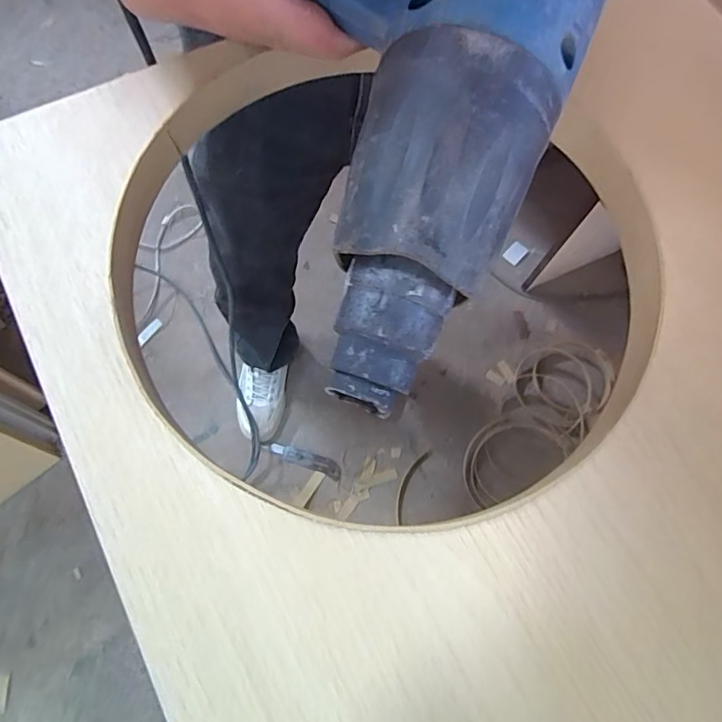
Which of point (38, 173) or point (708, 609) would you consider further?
point (38, 173)

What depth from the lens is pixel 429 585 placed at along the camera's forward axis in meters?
0.162

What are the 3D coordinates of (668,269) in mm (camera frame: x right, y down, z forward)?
(124, -37, 198)

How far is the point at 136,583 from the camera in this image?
0.158m

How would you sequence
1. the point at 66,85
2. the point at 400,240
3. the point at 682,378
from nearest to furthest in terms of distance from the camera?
1. the point at 400,240
2. the point at 682,378
3. the point at 66,85

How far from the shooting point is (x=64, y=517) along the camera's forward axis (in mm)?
1056

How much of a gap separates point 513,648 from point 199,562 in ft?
0.344

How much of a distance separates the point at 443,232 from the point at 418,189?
15mm

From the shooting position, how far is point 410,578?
162 mm

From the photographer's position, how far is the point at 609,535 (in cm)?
16.9

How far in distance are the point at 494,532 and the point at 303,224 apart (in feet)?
2.008

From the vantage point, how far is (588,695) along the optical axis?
154mm

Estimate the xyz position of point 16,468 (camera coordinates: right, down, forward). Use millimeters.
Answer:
(-715, 224, 1021)

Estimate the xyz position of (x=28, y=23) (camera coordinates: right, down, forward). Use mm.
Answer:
(-964, -977, 1427)

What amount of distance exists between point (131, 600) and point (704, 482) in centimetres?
19.9

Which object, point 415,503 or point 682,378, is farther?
point 415,503

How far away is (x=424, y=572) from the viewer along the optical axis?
16.2 centimetres

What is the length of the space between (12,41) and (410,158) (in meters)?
1.813

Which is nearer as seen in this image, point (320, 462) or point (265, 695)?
point (265, 695)

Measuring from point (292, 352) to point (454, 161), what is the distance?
0.920m

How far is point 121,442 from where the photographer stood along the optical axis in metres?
0.172

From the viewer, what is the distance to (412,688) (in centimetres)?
15.2

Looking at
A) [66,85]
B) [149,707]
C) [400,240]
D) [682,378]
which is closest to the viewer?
[400,240]
